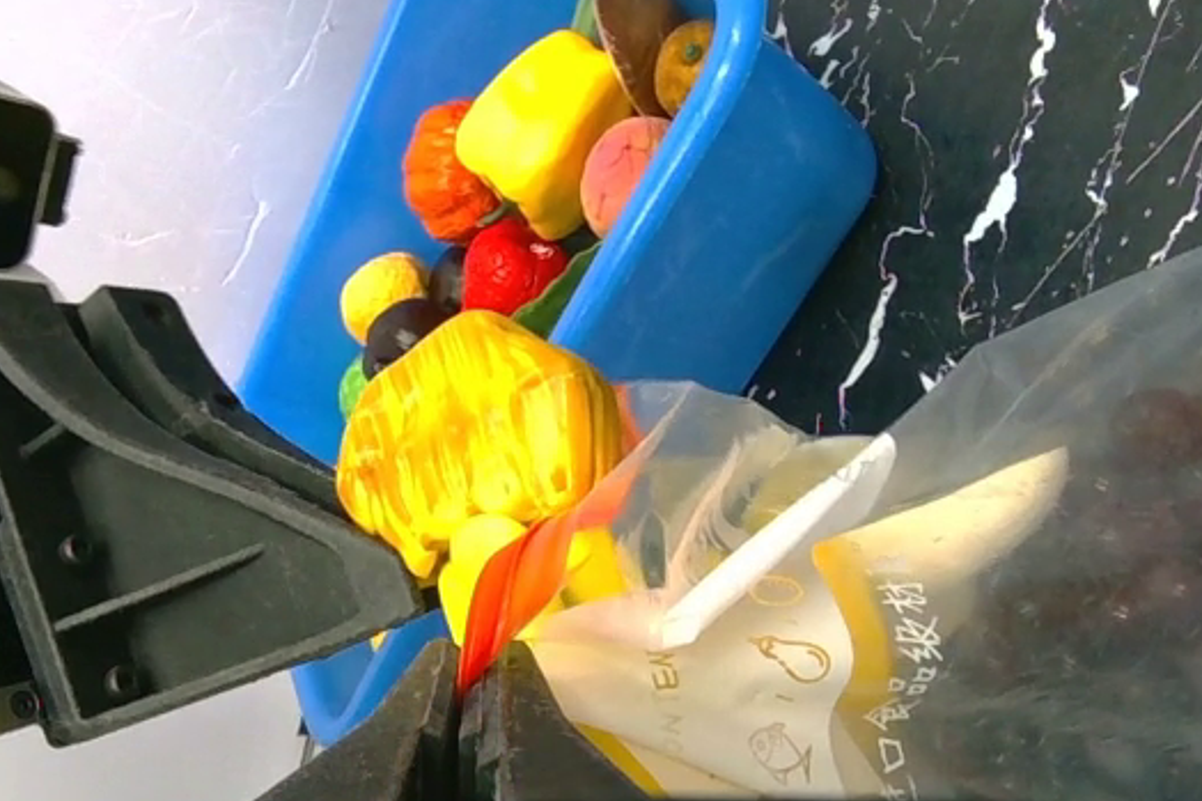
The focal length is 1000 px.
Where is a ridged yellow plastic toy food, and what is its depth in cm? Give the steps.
Position in the image: (482, 430)
Edges: (364, 529), (577, 359)
Span in pixels = sqrt((577 - 364)**2 + (529 - 359)**2) = 273 px
Physical span ~ 5.1 cm
Distance = focal length * physical span / span in pixels = 1000 * 5.1 / 273 = 18.7 cm
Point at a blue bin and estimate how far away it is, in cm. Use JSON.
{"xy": [753, 189], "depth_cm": 37.4}
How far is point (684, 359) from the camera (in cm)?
41.8
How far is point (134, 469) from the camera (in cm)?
20.7
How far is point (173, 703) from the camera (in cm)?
20.6
